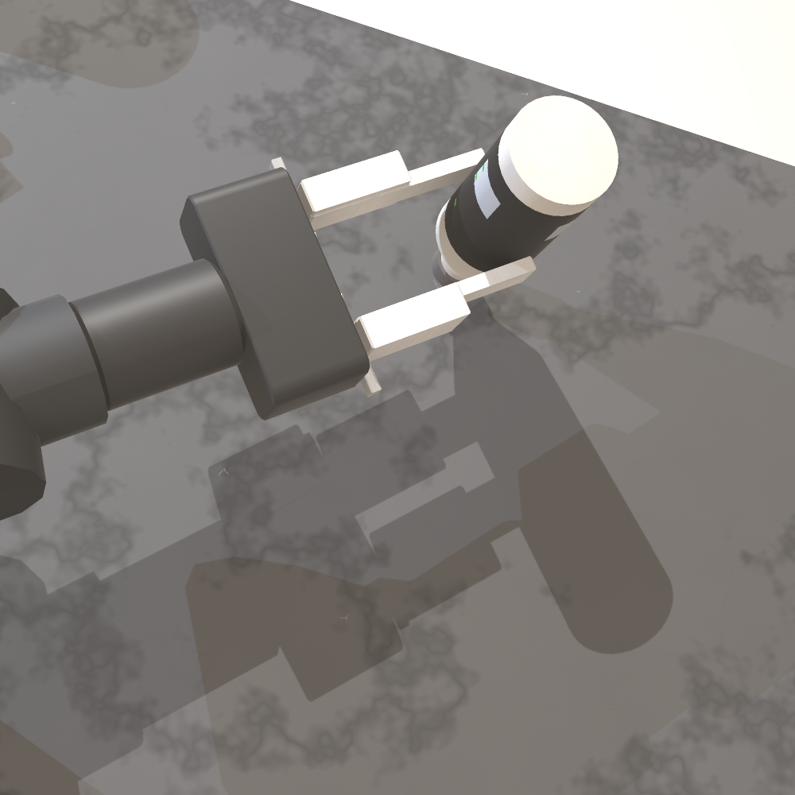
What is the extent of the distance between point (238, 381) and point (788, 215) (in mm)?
370

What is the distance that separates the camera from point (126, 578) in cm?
74.9

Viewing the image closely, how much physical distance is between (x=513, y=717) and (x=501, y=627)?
0.049m

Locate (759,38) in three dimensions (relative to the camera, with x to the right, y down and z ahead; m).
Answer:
(0.535, -0.530, 2.042)

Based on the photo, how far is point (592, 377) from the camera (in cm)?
82.7

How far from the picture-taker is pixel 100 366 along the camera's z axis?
64.3 cm

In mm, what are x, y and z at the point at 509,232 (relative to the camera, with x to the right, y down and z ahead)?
(57, -84, 700)

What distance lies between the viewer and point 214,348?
0.666m

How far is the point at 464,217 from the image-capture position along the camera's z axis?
72.5cm

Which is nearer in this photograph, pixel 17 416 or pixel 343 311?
pixel 17 416

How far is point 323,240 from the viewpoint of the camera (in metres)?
0.845

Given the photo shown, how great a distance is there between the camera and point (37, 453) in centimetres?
63.3

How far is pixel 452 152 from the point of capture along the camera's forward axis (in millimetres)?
881

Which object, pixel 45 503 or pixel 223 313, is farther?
pixel 45 503

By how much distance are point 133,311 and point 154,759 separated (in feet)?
0.773

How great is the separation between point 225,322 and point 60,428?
0.302 ft

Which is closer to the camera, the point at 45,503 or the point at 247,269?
the point at 247,269

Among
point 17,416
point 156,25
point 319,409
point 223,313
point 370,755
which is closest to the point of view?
point 17,416

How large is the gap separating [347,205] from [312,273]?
0.160ft

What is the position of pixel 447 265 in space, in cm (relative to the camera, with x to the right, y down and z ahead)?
(2.8, -7.5, 78.6)

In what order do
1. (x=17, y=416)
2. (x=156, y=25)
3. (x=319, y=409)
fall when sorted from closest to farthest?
(x=17, y=416) < (x=319, y=409) < (x=156, y=25)

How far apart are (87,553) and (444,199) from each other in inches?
12.19

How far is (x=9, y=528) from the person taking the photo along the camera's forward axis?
0.754 m
